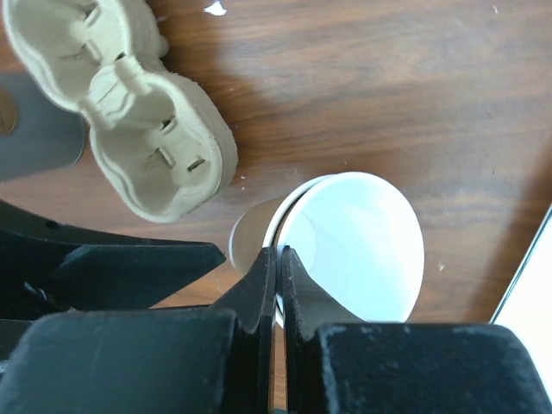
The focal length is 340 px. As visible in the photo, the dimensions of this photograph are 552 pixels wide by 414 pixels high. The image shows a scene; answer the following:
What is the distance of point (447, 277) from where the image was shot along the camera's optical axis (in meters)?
0.292

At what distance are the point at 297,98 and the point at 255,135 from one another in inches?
1.98

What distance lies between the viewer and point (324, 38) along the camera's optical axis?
0.260 metres

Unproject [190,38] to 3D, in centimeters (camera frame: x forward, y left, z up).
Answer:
(29.3, 8.1, 15.1)

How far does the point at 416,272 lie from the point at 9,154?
1.133ft

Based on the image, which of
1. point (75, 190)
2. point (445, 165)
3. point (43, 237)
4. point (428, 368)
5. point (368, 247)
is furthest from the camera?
point (75, 190)

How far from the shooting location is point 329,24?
25.5cm

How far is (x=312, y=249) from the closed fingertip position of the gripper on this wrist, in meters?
0.063

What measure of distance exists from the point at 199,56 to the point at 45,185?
0.268 m

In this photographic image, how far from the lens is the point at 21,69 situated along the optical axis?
0.363 m

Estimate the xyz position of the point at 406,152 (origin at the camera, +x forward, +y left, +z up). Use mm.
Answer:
(269, -98, 48)

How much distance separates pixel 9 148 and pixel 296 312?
0.336 m

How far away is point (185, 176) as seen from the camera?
0.995 ft

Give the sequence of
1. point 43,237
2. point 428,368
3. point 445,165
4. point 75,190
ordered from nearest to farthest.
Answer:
point 428,368
point 43,237
point 445,165
point 75,190

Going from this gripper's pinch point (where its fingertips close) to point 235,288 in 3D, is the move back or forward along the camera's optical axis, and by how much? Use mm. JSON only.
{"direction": "back", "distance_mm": 52}

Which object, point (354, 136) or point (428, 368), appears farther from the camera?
point (354, 136)

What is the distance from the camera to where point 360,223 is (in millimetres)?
190

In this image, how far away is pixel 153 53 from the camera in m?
0.255

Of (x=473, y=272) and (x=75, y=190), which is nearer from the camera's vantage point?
(x=473, y=272)

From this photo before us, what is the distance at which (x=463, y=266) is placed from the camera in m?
0.285

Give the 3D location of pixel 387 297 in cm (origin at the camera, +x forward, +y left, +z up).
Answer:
(18.0, -5.6, -4.5)

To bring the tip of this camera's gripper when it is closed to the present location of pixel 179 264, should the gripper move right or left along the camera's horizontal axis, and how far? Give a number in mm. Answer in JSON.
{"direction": "left", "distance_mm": 52}

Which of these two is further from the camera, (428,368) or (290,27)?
(290,27)

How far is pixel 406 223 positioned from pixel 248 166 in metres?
0.176

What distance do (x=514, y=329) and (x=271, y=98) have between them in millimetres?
267

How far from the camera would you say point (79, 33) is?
0.938 feet

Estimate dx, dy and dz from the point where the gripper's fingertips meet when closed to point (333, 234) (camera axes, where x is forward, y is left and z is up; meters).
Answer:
(0.052, -0.031, 0.005)
